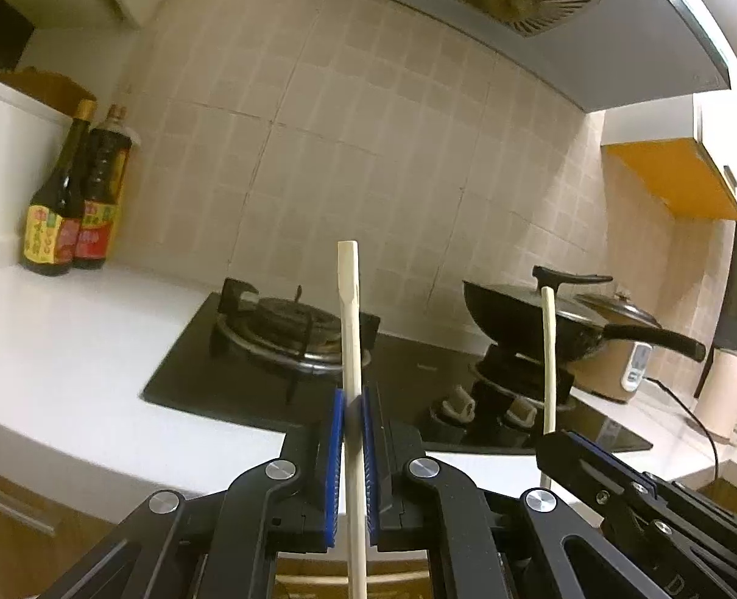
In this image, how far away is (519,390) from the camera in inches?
22.08

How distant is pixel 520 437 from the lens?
37.9 cm

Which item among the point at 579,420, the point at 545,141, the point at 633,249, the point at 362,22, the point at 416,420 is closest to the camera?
the point at 416,420

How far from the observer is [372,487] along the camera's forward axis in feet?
0.247

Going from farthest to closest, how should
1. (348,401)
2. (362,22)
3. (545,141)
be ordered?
(545,141), (362,22), (348,401)

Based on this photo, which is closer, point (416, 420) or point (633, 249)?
point (416, 420)

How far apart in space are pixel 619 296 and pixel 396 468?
42.76 inches

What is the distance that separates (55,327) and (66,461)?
8.01 inches

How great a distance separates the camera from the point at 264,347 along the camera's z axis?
42.3 centimetres

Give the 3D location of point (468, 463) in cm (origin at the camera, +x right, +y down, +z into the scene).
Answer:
(9.1, 14.7, 30.7)

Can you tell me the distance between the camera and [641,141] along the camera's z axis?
2.470 feet

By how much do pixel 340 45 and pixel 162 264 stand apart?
0.589 m

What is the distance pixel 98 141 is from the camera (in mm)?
462

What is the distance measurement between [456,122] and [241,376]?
0.717 m

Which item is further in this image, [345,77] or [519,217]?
[519,217]

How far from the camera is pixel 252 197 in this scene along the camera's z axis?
692 mm

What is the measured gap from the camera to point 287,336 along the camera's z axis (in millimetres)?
447

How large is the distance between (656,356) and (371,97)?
1.242 metres

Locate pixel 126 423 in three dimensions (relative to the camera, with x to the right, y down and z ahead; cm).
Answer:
(-16.2, 8.3, 20.5)

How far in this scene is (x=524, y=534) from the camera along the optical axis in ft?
0.192

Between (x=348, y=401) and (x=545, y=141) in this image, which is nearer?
(x=348, y=401)

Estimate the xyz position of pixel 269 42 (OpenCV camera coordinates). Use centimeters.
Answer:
(-20.0, -53.6, 62.8)

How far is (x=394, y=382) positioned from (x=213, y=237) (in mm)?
463
